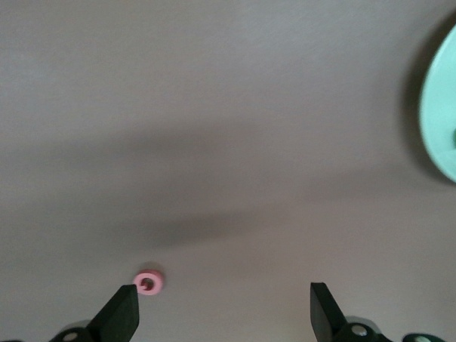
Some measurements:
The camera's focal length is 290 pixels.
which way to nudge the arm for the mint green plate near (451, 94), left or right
Right.

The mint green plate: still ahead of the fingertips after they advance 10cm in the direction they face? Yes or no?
Yes.

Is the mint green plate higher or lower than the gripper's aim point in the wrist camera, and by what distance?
Up by 13.2cm.

